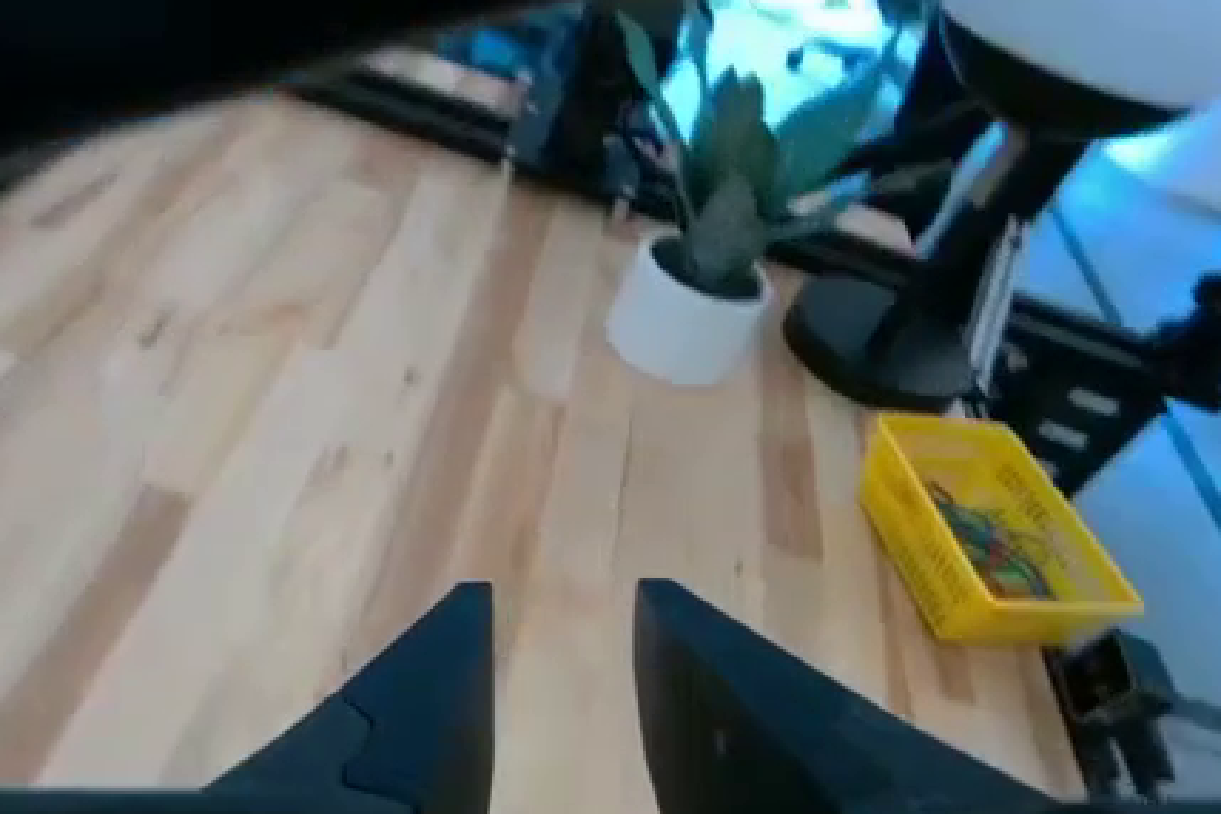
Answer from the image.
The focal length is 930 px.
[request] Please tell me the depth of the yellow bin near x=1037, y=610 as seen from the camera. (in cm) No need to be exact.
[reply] ~51 cm
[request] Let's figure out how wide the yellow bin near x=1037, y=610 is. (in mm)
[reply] ~168 mm
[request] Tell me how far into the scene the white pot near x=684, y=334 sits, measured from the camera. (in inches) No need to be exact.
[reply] ~25 in
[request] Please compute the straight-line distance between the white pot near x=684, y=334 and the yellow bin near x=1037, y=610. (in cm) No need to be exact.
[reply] ~27 cm
